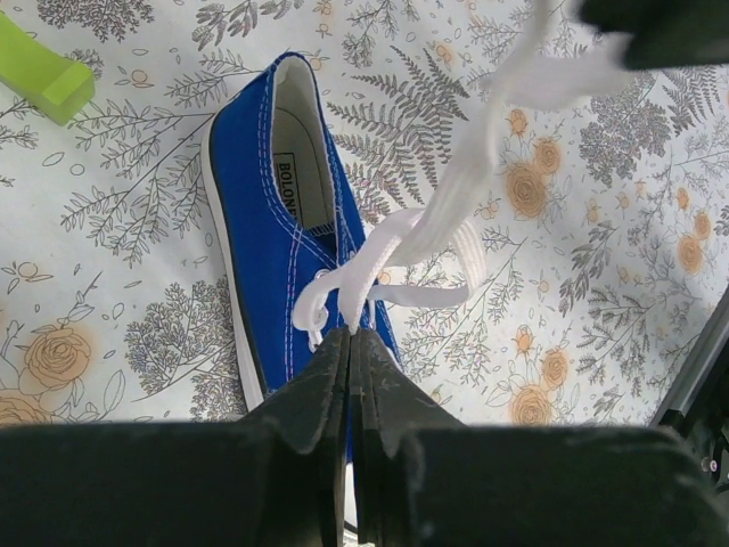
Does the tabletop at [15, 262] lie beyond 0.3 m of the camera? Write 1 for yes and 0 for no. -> 0
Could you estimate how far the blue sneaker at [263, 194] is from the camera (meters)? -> 0.228 m
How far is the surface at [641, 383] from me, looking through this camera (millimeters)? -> 428 mm
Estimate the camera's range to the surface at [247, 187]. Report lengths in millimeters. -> 235 mm
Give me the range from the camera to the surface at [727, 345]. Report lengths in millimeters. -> 486 mm
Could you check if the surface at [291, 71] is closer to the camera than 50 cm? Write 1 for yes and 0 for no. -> 1
